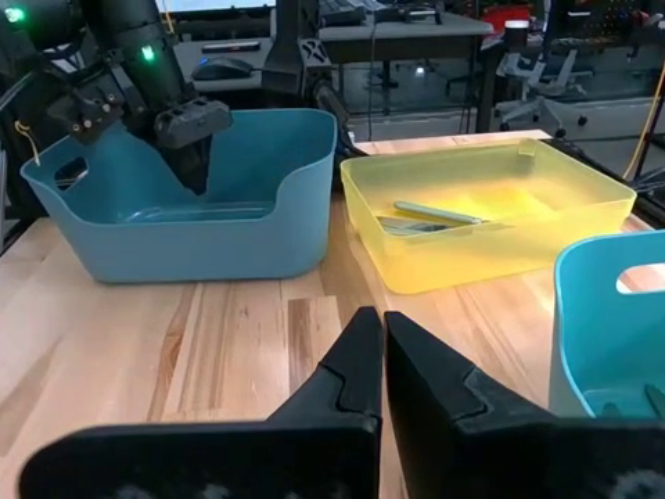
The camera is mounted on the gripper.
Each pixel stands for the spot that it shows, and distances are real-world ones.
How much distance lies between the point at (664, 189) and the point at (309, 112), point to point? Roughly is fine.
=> Around 431 mm
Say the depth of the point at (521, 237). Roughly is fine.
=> Around 401 mm
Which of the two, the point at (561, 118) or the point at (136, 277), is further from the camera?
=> The point at (561, 118)
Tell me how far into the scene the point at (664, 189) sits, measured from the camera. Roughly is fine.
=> Around 518 mm
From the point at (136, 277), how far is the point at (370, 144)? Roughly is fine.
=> Around 458 mm
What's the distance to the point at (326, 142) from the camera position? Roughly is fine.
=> Around 510 mm
